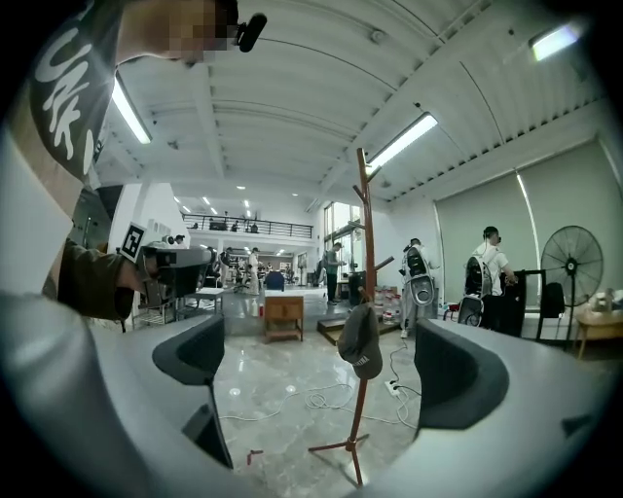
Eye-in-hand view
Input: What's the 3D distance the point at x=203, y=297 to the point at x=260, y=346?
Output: Somewhere around 108.6 centimetres.
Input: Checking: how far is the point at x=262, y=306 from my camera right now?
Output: 241.6 centimetres from the camera.
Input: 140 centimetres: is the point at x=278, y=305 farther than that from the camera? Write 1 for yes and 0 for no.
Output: 1
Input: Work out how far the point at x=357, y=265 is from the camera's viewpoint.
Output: 468.1 centimetres or so.
